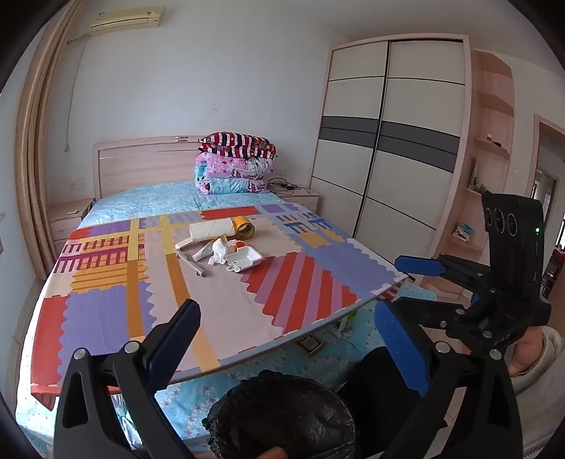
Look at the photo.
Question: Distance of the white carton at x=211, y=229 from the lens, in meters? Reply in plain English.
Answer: The white carton at x=211, y=229 is at a depth of 0.458 m.

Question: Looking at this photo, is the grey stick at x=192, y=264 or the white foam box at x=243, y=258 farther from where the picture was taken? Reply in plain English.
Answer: Of the grey stick at x=192, y=264 and the white foam box at x=243, y=258, the more distant from the viewpoint is the white foam box.

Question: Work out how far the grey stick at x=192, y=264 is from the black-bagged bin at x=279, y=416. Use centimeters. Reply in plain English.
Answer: The direct distance between the grey stick at x=192, y=264 and the black-bagged bin at x=279, y=416 works out to 37.0 cm.

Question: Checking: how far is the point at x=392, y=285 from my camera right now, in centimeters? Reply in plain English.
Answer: The point at x=392, y=285 is at a depth of 43.9 cm.

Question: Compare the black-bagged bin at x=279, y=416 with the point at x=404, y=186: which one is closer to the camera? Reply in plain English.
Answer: Between the black-bagged bin at x=279, y=416 and the point at x=404, y=186, the lens is nearest to the black-bagged bin at x=279, y=416.

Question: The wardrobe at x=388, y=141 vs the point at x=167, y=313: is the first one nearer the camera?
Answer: No.

